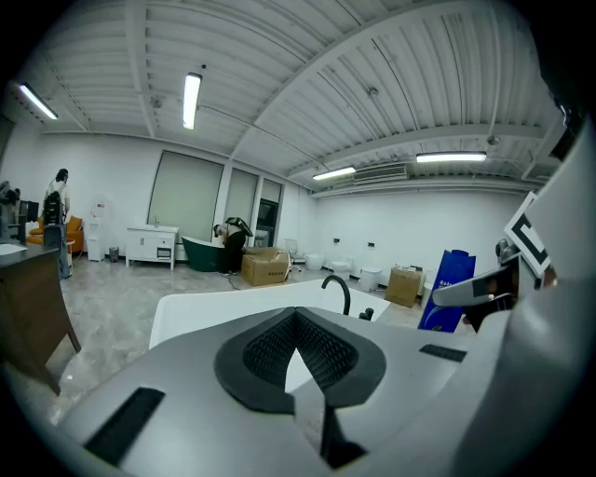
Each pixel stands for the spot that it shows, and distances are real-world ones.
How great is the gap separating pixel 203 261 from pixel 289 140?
2.964 m

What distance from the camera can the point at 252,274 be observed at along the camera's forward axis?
7.732 feet

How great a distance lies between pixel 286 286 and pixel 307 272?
2.879 m

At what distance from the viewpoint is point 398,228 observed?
295.5cm

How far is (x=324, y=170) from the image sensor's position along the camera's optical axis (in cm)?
347.2

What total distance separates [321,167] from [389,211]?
2.041 m

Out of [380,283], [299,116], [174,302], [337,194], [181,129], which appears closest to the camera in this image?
[174,302]

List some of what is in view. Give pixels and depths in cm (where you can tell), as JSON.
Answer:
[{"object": "tub", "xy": [215, 308], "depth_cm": 77.9}, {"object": "bottle", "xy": [455, 267]}]

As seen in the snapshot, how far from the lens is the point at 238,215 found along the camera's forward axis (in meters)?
3.622

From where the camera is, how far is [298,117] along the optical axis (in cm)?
181.0

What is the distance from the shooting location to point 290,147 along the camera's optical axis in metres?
2.735

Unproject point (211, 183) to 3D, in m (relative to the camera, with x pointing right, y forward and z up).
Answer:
(-2.029, 3.090, 1.449)

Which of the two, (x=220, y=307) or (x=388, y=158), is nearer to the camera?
(x=220, y=307)

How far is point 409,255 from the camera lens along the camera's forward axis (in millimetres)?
2710

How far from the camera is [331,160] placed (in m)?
2.701

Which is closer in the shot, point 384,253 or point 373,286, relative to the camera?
point 373,286

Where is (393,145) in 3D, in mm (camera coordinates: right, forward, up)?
(1606, 1701, 1536)

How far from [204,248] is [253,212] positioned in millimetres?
1717
